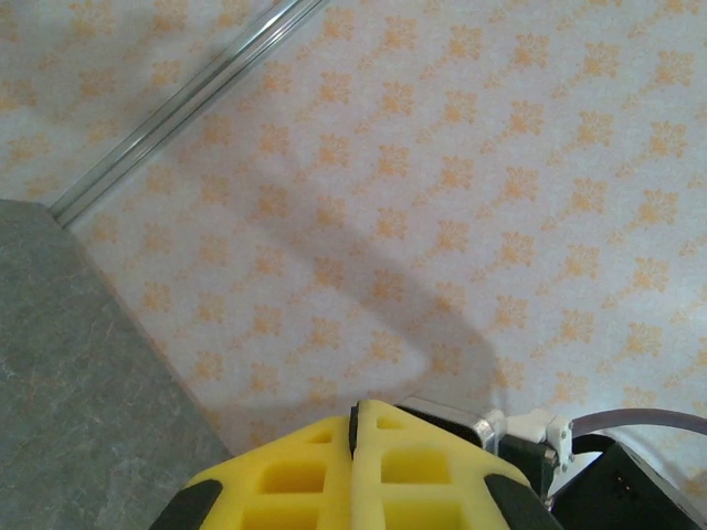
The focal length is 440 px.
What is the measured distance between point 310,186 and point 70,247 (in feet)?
1.24

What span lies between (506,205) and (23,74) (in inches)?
24.29

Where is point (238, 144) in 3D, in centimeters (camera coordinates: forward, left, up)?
(67.6, 17.2, 19.0)

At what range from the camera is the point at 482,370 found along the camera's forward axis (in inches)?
25.76

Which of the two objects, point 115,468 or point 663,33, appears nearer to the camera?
point 115,468

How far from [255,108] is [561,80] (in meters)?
0.45

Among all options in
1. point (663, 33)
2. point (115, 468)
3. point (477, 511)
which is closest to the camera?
point (477, 511)

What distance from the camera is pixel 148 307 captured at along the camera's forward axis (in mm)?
711

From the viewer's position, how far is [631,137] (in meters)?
0.61

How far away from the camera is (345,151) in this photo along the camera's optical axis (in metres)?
0.66

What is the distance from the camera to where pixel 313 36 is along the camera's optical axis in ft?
2.14

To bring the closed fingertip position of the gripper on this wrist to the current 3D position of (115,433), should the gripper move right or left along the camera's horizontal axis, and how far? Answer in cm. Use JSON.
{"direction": "left", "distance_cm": 27.3}

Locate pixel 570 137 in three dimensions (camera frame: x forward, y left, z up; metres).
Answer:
(0.617, -0.318, 0.184)

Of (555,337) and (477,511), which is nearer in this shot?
(477,511)

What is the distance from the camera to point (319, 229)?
2.198ft

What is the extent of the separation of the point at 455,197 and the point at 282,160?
269mm

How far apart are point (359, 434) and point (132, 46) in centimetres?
59.9

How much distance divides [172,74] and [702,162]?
0.75m

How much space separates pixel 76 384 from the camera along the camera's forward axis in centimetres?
50.2

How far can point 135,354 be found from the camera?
24.41 inches

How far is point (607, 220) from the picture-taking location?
24.34 inches

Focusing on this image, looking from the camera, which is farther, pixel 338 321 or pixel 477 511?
pixel 338 321

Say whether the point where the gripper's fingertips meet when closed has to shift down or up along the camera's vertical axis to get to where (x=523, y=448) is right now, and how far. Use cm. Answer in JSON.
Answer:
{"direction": "down", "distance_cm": 3.3}

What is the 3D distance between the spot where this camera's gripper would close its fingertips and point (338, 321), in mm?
584

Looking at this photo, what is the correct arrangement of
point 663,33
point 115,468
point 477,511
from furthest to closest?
1. point 663,33
2. point 115,468
3. point 477,511

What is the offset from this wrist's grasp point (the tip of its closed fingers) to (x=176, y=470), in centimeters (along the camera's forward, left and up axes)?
(44.9, 21.8, -22.4)

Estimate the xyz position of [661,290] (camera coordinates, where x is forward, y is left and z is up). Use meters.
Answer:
(0.615, -0.448, -0.036)
